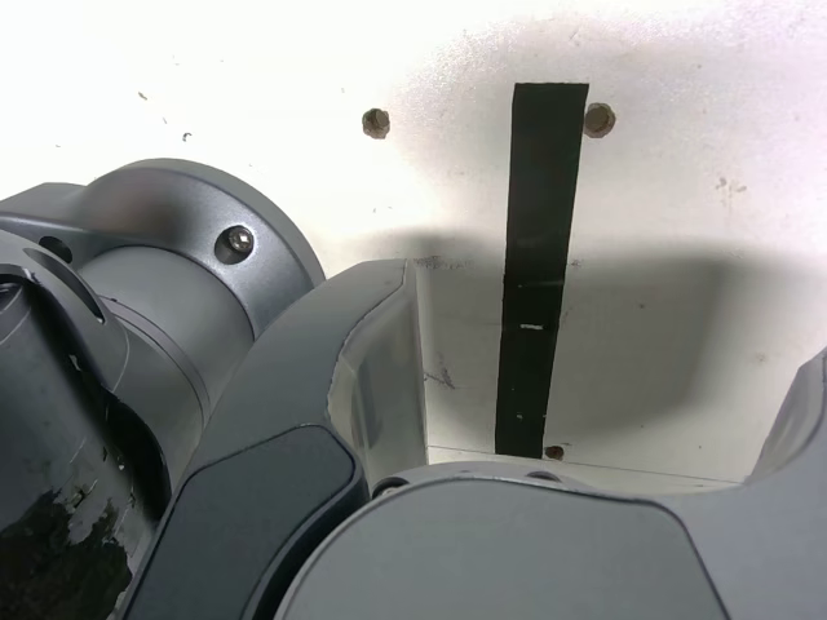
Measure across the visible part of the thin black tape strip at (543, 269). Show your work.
Actual size ≈ 2.0 cm
Endpoints: (506, 264), (565, 272)
Size in pixels = √((565 − 506)² + (272 − 264)²) = 60 px
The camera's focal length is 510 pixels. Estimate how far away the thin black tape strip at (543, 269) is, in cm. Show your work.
Distance from the camera = focal length × actual size ÷ size in pixels = 510 × 2.0 ÷ 60 = 17.0 cm
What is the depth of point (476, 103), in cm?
14.5
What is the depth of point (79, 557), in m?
0.11
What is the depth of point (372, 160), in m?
0.16
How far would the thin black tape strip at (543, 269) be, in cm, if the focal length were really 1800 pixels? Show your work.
Distance from the camera = focal length × actual size ÷ size in pixels = 1800 × 2.0 ÷ 60 = 60.0 cm
